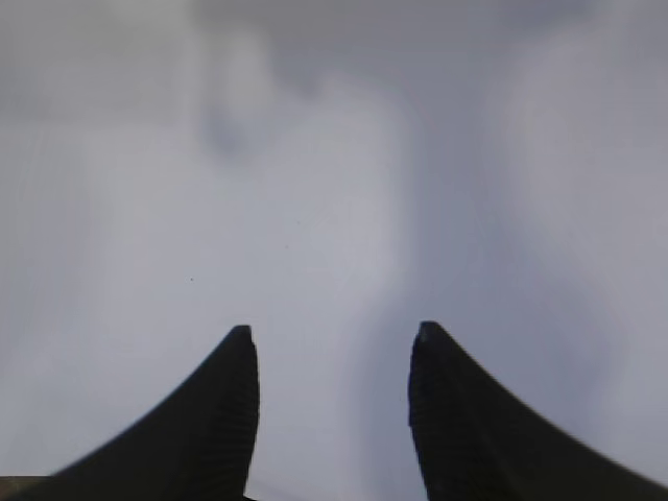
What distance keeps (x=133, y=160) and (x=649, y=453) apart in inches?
12.79

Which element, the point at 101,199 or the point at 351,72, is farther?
the point at 101,199

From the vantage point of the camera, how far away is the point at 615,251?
0.838 ft

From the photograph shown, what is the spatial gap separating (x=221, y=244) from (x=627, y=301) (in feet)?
0.693

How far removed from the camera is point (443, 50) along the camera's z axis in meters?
0.231

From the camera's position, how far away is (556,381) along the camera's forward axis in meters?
0.282

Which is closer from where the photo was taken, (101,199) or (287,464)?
(101,199)

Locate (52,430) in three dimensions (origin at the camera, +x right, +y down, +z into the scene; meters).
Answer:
(-0.175, 0.123, 0.319)

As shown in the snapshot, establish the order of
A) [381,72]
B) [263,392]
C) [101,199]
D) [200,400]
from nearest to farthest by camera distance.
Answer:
[200,400] < [381,72] < [101,199] < [263,392]

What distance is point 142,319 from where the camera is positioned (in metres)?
0.289

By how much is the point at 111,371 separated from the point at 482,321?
21.4cm

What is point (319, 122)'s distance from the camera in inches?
9.66

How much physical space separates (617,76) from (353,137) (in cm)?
12.0

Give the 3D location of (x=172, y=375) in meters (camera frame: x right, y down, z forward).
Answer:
(-0.095, 0.084, 0.300)

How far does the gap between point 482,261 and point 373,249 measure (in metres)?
0.056

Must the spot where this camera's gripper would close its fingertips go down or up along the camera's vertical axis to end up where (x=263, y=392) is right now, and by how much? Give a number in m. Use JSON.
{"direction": "down", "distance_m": 0.069}

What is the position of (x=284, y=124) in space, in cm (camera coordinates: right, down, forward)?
(-2.5, -5.1, 24.7)

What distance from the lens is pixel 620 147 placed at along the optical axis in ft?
0.784

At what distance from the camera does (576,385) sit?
11.08 inches

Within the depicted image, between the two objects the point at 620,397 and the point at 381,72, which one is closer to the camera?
the point at 381,72

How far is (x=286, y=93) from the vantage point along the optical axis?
9.53 inches

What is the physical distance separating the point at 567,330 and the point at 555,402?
0.045 m

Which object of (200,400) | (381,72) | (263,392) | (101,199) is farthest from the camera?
(263,392)

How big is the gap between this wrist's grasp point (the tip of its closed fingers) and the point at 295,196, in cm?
14.5

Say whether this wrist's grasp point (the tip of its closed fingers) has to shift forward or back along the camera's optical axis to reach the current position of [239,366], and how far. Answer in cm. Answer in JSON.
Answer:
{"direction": "back", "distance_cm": 2.5}

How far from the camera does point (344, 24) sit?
0.230m

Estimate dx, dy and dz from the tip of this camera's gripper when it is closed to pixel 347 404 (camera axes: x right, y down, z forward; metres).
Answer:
(0.007, 0.075, 0.176)
